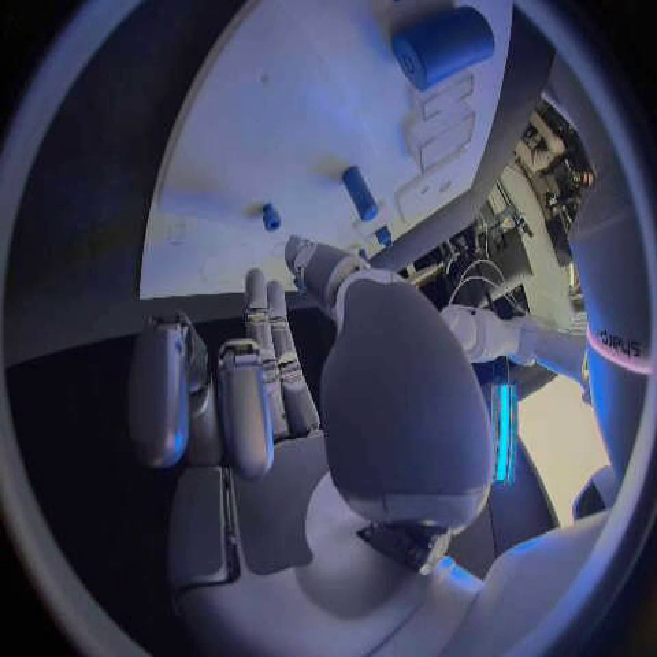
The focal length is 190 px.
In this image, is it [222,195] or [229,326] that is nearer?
[222,195]

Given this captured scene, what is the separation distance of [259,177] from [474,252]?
0.99 meters

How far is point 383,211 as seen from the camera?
231 millimetres

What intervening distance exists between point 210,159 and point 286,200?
0.245 ft

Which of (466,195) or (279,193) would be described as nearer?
(279,193)

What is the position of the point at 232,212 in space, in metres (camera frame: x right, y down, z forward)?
(-0.074, -0.074, 0.128)

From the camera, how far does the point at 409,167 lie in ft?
0.56

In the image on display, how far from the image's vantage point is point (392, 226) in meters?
0.29

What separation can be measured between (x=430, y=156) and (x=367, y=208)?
0.10 m

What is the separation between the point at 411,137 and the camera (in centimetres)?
12.3

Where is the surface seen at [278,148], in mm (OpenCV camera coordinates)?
(-30, -96, 99)

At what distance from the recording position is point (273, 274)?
255mm

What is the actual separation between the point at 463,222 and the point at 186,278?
750 mm

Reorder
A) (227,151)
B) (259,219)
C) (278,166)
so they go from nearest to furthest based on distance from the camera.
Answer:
1. (227,151)
2. (278,166)
3. (259,219)

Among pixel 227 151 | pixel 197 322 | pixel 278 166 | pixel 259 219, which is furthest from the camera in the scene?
pixel 197 322

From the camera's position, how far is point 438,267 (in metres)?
1.47

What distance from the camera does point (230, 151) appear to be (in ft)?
0.28

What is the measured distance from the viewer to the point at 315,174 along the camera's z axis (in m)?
0.13

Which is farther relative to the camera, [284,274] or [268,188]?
[284,274]

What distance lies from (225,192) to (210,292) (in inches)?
5.38

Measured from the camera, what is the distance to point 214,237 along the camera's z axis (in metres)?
0.14

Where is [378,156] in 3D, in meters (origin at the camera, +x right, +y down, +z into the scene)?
(0.052, -0.129, 0.142)
